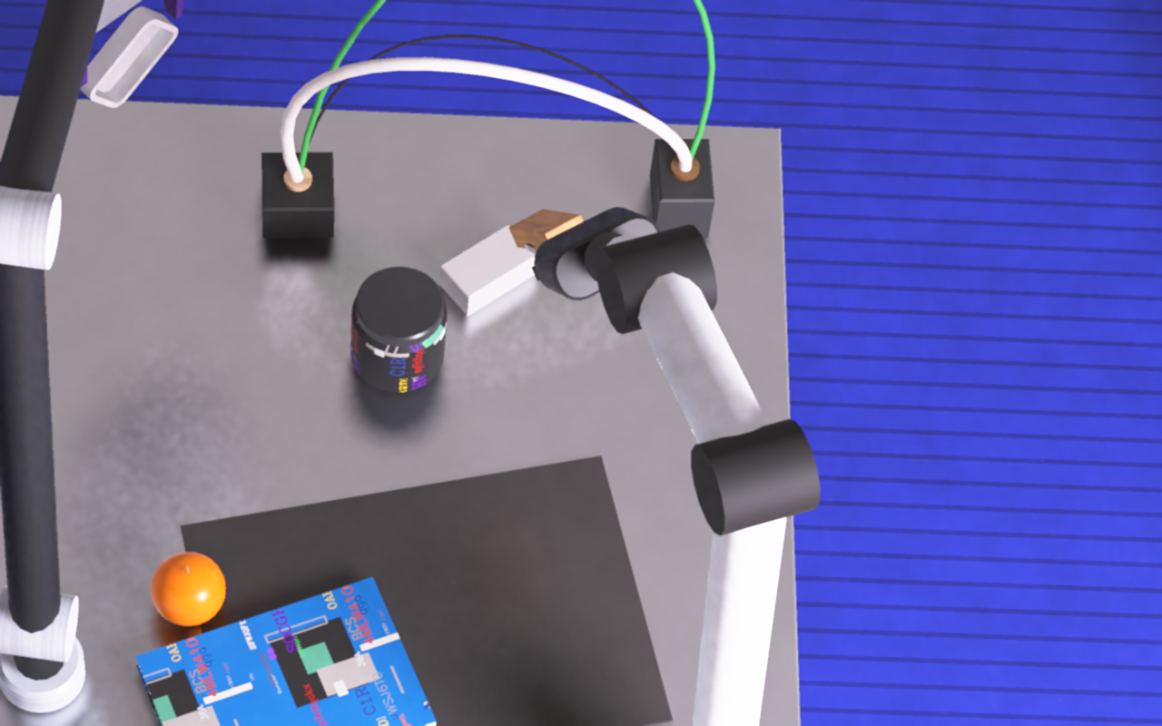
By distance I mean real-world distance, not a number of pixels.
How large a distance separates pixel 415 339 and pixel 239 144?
1.114 feet

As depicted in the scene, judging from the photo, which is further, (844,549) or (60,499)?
(844,549)

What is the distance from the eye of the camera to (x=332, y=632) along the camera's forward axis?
333.8cm

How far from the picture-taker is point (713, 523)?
110.62 inches

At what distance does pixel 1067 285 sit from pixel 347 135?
4.325 feet

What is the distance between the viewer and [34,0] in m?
4.78

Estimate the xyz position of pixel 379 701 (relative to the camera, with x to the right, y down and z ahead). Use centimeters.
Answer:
(-18.0, 30.2, 330.5)

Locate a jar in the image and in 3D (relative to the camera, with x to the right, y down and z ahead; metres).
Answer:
[398,329], at (-0.169, -0.031, 3.427)

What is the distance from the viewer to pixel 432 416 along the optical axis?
3490 millimetres

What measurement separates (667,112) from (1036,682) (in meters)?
0.91

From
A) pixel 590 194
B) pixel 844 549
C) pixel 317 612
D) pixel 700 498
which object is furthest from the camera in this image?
pixel 844 549

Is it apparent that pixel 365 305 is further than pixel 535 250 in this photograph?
Yes

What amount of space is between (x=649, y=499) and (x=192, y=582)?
1.454 feet

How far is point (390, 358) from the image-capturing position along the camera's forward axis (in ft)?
11.30

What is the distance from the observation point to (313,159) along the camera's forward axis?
3.58 m

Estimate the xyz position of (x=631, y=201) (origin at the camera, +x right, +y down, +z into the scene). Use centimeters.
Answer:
(5.0, -15.9, 363.6)

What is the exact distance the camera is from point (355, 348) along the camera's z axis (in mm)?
3475

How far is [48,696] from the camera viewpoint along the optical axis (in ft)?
10.74
